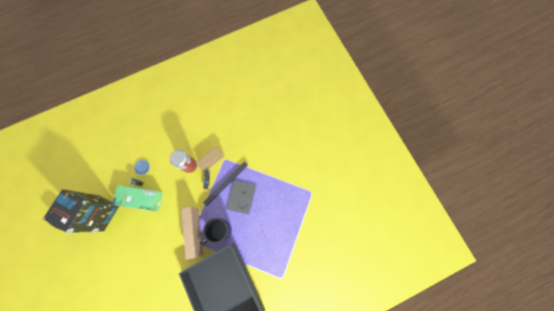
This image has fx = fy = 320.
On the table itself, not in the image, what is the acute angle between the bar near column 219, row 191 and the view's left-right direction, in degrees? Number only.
46
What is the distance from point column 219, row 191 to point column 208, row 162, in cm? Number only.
10.3
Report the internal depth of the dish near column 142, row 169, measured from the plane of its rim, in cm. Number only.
0.8
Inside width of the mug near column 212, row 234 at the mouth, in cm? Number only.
6.6
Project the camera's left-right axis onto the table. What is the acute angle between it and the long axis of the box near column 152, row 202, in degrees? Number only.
9
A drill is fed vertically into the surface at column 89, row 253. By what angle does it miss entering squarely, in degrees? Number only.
0
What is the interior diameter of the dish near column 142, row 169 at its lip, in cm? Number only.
4.8
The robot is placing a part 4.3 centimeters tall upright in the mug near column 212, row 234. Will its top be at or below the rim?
yep
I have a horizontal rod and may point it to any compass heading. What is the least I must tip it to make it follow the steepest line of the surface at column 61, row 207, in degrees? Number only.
0
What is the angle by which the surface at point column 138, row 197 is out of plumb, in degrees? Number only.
90
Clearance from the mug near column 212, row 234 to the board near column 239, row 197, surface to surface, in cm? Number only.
3.1
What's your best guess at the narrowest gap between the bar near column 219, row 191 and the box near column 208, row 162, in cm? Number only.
6.6
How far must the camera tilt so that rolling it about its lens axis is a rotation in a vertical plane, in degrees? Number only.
77
